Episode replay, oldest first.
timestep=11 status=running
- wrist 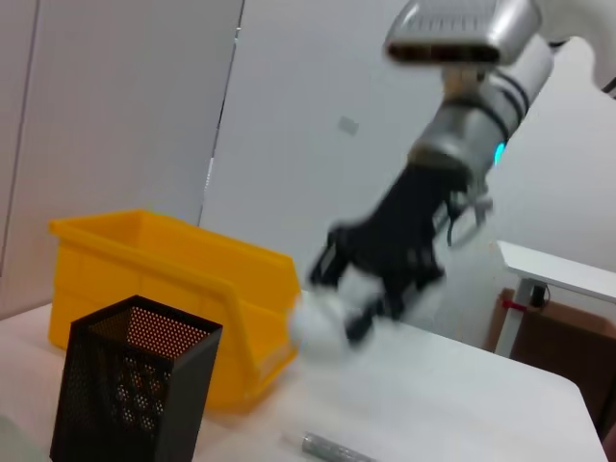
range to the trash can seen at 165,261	19 inches
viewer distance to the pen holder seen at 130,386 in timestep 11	14 inches
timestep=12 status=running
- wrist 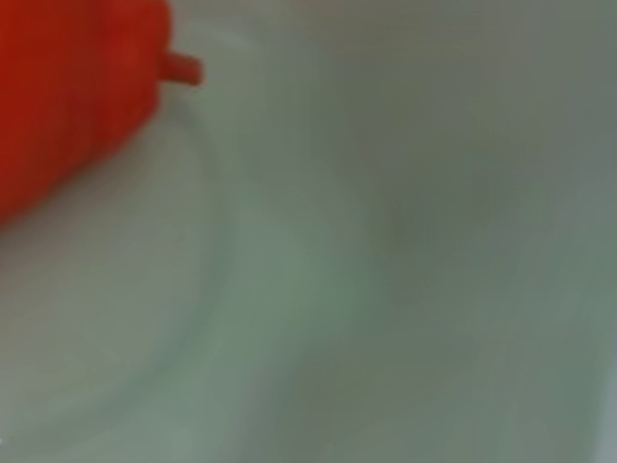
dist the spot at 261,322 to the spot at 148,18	2 inches
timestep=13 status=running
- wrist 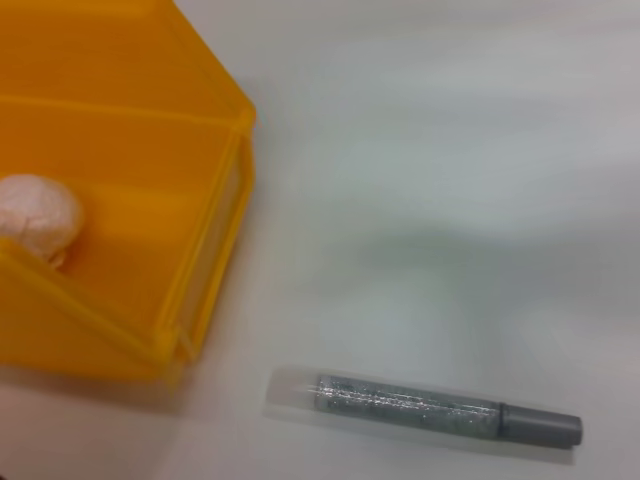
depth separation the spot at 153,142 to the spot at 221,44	5 inches
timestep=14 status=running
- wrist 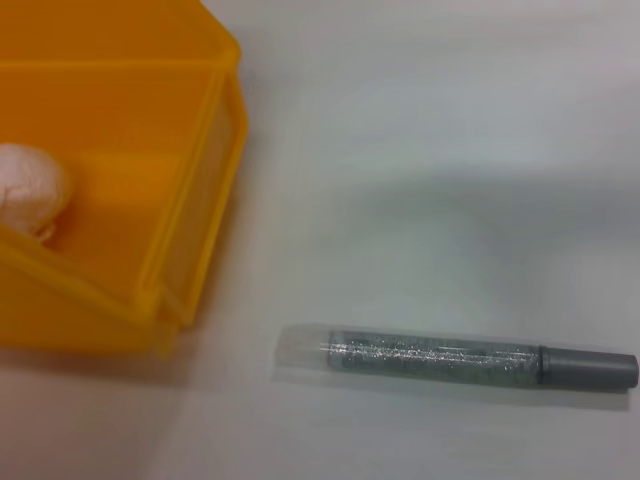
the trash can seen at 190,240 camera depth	9 inches
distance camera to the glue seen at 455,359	9 inches
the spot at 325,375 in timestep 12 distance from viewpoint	9 inches
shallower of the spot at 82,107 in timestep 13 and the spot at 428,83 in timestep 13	The spot at 82,107 in timestep 13
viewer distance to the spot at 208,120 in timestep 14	10 inches
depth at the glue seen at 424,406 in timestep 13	11 inches
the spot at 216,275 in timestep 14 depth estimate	11 inches
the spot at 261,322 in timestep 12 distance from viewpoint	9 inches
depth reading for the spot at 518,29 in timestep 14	14 inches
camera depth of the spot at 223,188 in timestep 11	37 inches
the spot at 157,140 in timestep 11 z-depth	30 inches
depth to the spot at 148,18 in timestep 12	9 inches
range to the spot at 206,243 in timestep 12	10 inches
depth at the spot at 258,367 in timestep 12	9 inches
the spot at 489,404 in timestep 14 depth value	9 inches
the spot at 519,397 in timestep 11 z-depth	28 inches
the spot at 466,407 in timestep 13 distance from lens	11 inches
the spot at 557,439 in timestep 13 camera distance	10 inches
